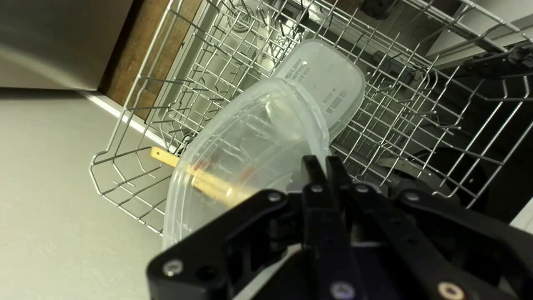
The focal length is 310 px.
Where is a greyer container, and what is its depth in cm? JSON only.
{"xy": [329, 75], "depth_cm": 49.9}
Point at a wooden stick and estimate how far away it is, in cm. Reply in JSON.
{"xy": [165, 156], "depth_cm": 66.9}
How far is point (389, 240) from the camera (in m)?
0.091
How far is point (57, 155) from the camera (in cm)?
75.4
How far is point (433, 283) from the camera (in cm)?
7.1
